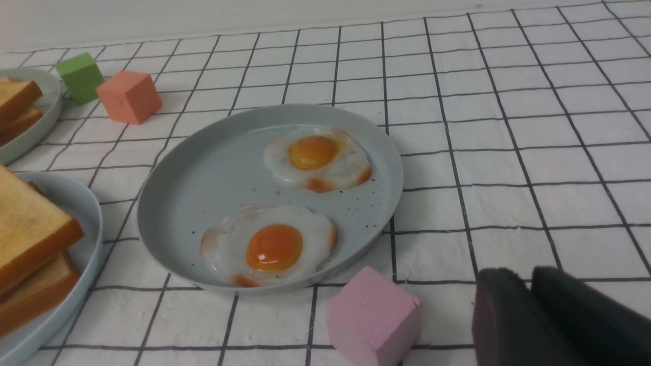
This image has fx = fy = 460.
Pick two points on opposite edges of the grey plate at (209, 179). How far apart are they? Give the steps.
Actual span ≈ 18.2 cm
Edges: (138, 224), (402, 175)
Span in the image = √((402 - 138)² + (224 - 175)²) = 269 px
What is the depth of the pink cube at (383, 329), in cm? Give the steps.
Actual span ≈ 4.7 cm
Edges: (337, 294), (409, 349)
Span in the image = √((409 - 337)² + (349 - 294)²) = 91 px
Depth = focal length · actual span / span in the image = 460 · 4.7 / 91 = 23.8 cm
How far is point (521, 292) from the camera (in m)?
0.09
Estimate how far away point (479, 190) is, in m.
0.32
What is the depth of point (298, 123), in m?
0.39
